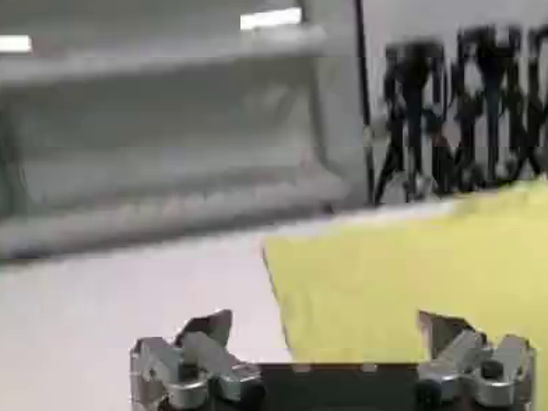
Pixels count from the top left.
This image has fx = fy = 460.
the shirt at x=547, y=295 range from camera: 345 mm
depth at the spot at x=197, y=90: 1407 mm
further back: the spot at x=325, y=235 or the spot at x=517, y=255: the spot at x=325, y=235
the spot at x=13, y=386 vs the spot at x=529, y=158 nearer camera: the spot at x=13, y=386
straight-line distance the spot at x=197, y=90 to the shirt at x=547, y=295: 1222 mm
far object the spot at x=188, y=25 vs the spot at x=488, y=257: the spot at x=188, y=25
